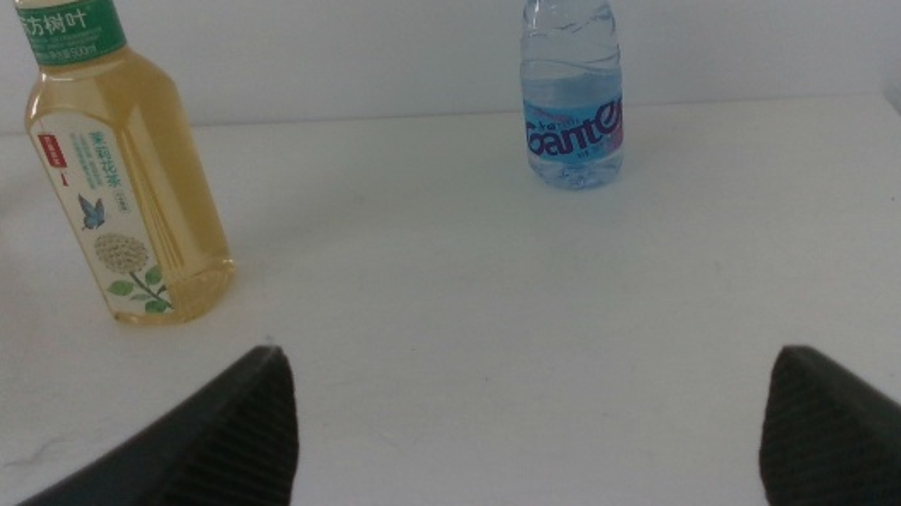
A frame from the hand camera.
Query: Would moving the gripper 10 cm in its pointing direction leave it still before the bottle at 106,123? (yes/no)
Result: yes
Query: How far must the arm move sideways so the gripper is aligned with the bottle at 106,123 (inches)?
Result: left: 7.3
